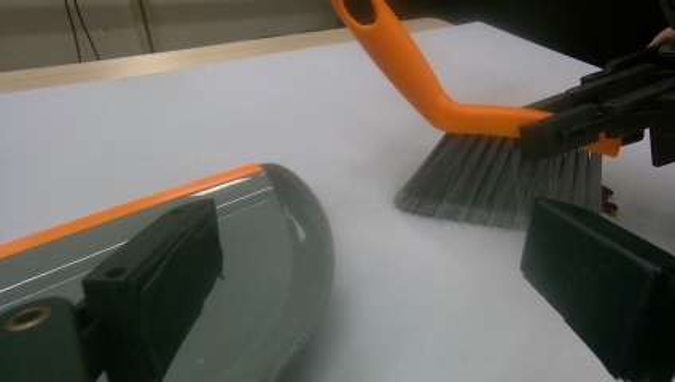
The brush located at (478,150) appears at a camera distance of 238 millimetres.
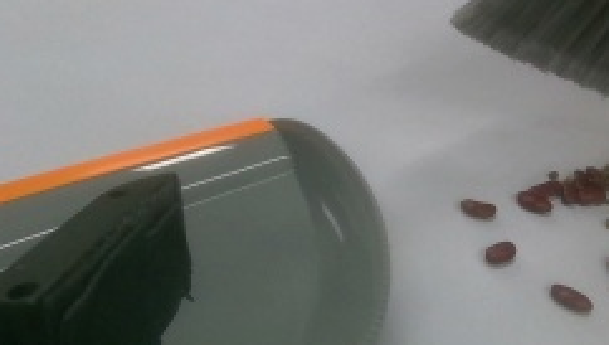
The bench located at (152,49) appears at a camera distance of 307 millimetres.
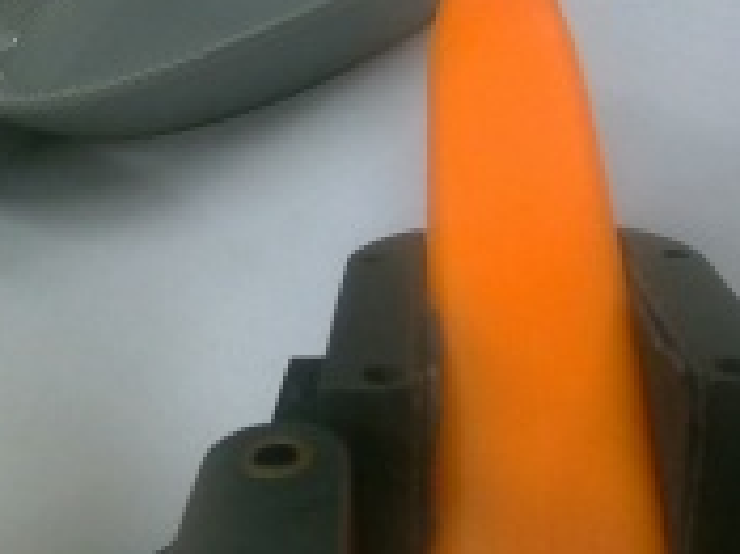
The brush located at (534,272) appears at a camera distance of 84 millimetres.
